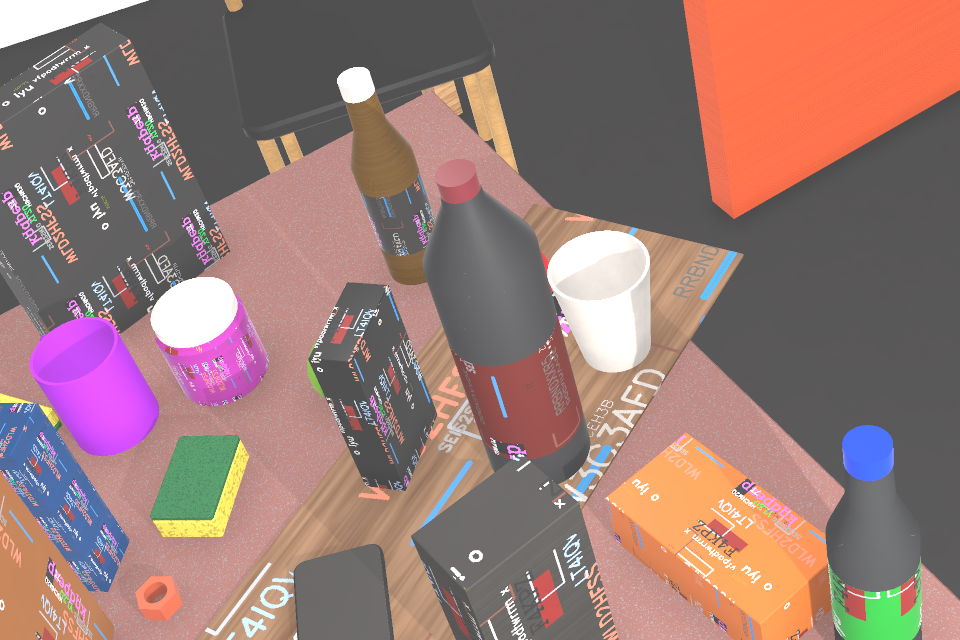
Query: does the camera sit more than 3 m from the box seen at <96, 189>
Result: Nope.
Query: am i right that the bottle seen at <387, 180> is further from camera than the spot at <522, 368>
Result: Yep.
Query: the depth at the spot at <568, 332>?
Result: Approximately 1.32 m.
